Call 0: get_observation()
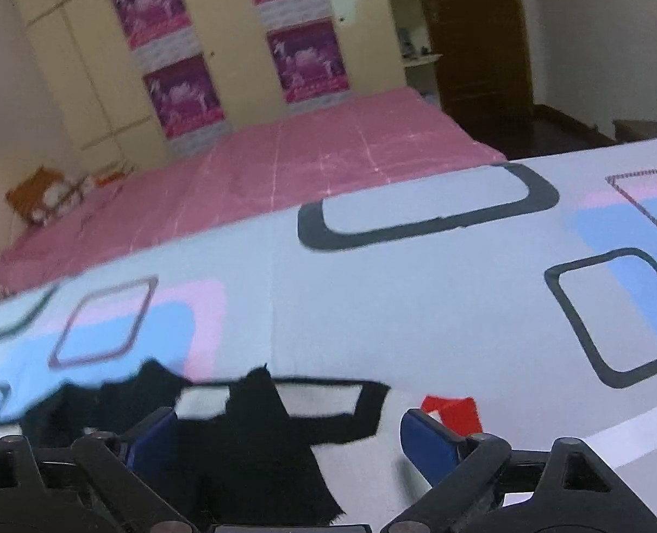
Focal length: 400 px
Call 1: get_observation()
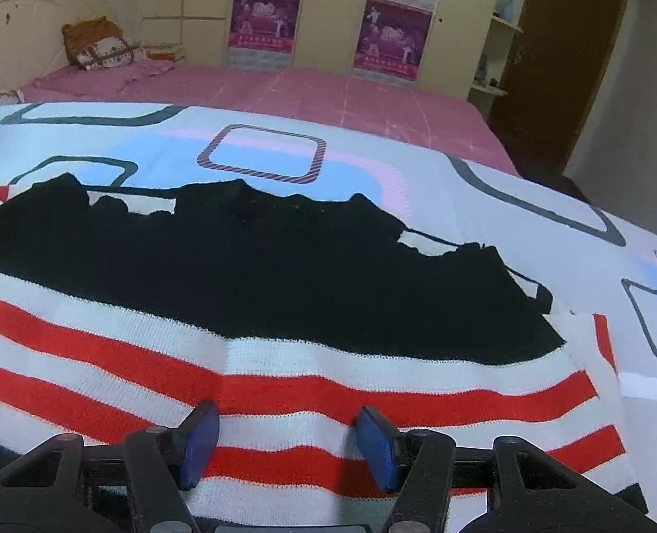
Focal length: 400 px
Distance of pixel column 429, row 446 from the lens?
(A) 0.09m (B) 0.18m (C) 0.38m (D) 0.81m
A
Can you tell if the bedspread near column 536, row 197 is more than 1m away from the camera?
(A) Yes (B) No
B
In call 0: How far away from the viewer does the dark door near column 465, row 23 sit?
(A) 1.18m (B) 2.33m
B
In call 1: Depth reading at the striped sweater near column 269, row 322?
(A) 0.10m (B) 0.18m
B
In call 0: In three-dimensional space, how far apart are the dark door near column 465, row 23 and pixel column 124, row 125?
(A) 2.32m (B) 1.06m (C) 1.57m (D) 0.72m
A
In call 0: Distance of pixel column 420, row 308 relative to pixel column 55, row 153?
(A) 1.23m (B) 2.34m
B
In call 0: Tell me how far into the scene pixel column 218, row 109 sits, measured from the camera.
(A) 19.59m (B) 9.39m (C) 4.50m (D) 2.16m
D
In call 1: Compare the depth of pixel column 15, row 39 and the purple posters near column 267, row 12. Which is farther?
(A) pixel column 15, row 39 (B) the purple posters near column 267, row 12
B
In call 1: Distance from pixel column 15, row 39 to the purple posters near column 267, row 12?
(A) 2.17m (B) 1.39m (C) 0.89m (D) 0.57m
B
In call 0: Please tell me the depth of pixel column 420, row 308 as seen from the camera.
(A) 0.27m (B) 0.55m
A
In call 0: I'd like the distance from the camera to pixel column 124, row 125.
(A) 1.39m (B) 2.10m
B
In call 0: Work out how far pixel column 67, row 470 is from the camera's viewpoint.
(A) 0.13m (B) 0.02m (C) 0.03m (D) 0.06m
D
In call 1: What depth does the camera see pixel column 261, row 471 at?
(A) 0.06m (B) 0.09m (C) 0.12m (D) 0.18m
C
